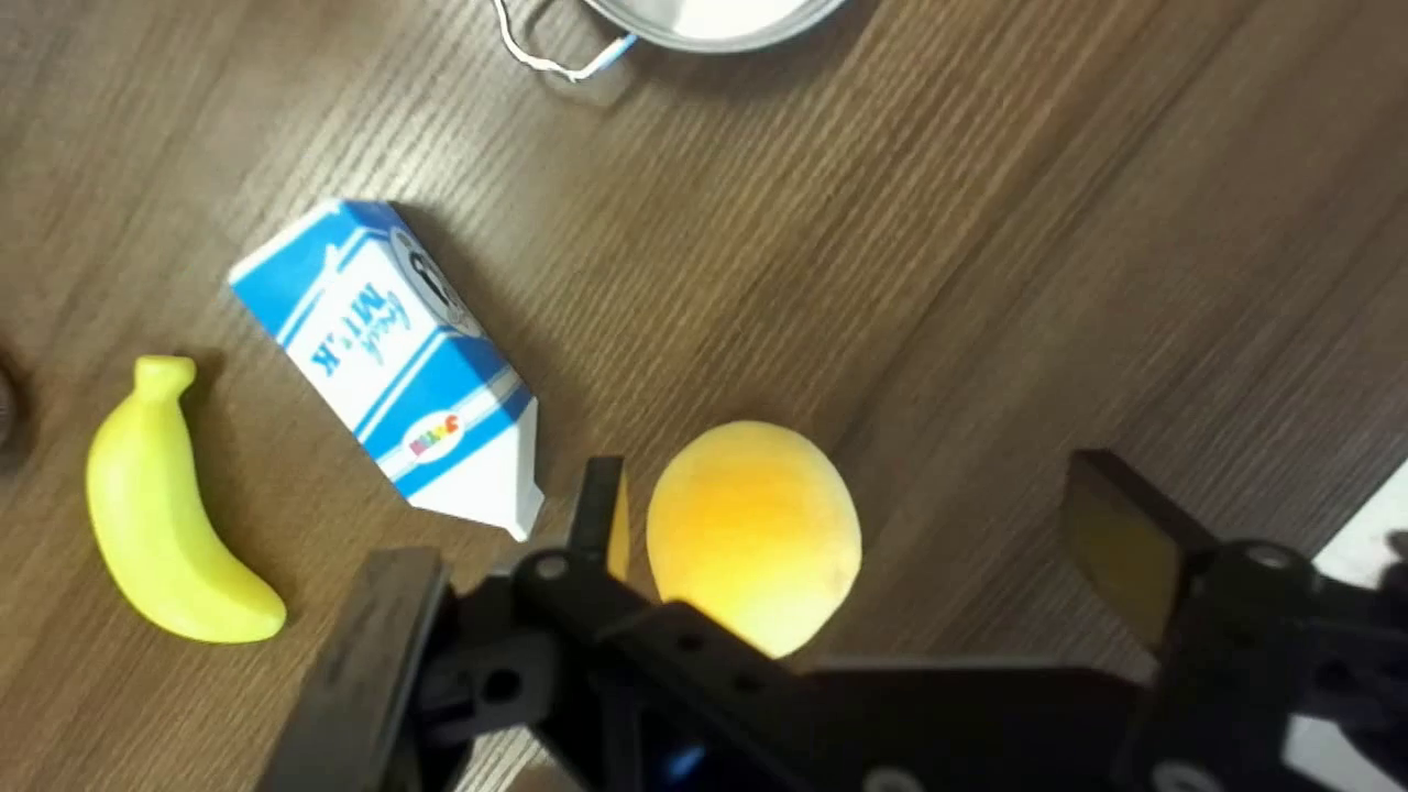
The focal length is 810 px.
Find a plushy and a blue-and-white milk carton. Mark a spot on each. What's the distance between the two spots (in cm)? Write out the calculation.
Plushy: pixel (754, 532), depth ≈ 20.6 cm
Blue-and-white milk carton: pixel (385, 352), depth ≈ 21.5 cm
Gap in the image plane ≈ 10.8 cm
Depth gap = 21.5 − 20.6 = 0.9 cm
Distance = √(gap in the image plane² + depth gap²) = √(10.8² + 0.9²) = 10.8 cm
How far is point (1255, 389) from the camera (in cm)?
25.2
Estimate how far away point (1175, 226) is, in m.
0.24
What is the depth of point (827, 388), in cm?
25.7
